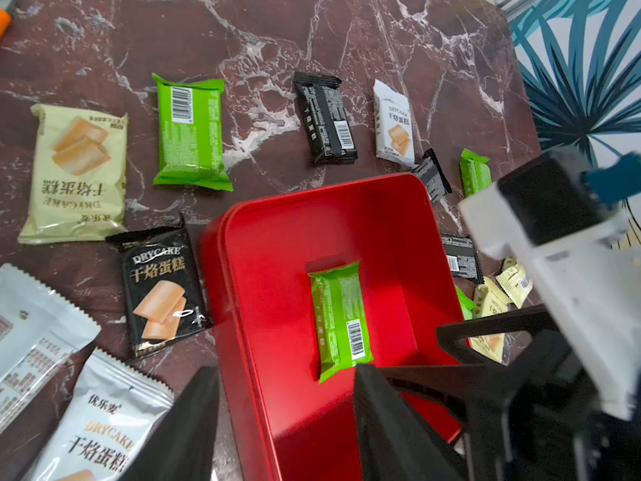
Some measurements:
If the image is given a quarter turn counterclockwise, would the green packet seen at x=191, y=163 end up above or below the black packet seen at x=328, y=129?
[A] below
[B] above
A
If the black packet seen at x=328, y=129 tows the green packet seen at x=191, y=163 behind it, which way is the pair heading in the image, right or left?
[A] left
[B] right
B
